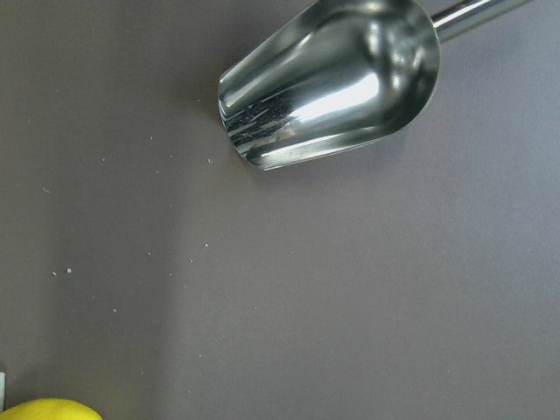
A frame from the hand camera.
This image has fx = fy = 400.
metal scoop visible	true
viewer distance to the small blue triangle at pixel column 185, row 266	not in view
